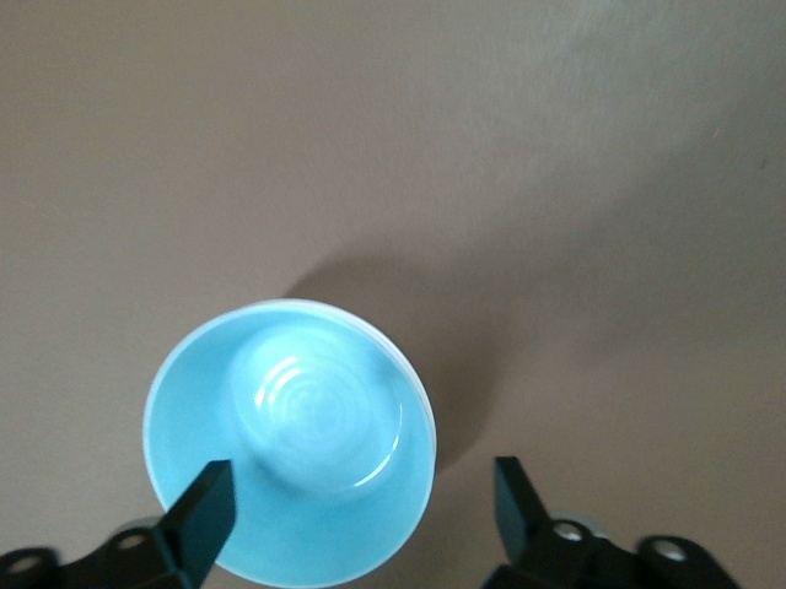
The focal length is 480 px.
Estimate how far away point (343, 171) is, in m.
0.229
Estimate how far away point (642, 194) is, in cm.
21.2
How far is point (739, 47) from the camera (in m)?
0.200
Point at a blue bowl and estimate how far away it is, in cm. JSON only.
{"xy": [290, 389], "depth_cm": 22.2}
